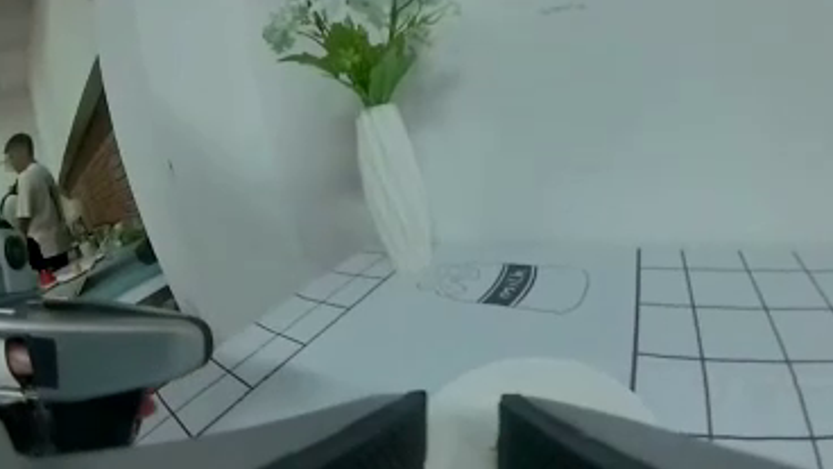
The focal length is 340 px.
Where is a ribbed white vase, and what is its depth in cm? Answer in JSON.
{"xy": [397, 189], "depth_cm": 39.5}
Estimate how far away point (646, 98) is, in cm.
33.3
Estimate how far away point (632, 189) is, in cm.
37.6
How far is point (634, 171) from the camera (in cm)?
36.8
